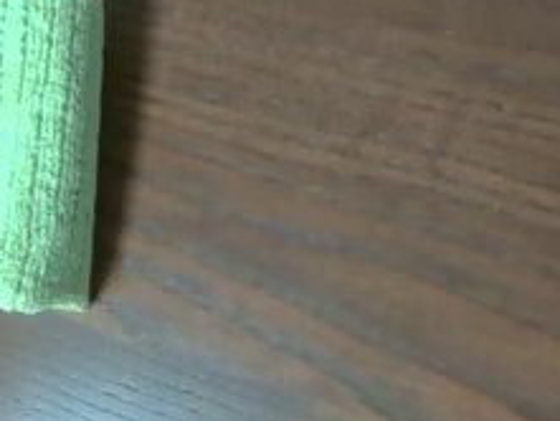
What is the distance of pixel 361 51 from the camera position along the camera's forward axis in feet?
0.938

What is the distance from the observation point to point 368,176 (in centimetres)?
28.0

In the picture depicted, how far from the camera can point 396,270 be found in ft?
0.902

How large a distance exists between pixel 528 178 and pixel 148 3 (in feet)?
0.469

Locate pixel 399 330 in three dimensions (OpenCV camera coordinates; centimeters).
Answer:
(3.6, 3.9, 27.2)

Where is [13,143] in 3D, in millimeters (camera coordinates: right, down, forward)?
(-90, -23, 269)

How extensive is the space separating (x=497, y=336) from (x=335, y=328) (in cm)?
4.8

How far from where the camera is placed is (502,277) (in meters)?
0.269

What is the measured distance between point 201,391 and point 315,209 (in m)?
0.073

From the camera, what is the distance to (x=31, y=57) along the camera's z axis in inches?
10.60

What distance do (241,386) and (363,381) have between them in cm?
4.0

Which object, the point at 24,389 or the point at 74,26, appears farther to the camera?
the point at 24,389

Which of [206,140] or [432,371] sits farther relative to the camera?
[206,140]

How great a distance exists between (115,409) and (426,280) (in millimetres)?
115

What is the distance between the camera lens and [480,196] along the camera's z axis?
27.3 cm

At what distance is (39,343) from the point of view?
29.5cm

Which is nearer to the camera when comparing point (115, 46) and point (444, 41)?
point (444, 41)

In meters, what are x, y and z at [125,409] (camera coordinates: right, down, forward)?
(-0.055, 0.071, 0.286)

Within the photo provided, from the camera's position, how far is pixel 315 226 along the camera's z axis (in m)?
0.282

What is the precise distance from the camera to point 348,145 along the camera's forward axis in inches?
11.14

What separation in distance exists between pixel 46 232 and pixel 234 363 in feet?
0.255
